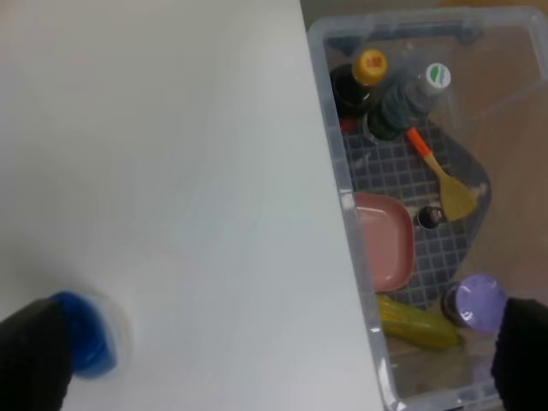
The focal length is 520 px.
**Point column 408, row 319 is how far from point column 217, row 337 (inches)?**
13.6

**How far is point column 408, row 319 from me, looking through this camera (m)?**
0.712

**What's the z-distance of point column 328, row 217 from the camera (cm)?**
50.2

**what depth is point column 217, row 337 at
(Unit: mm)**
459

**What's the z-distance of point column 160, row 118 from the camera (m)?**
0.488

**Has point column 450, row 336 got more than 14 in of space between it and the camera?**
Yes.

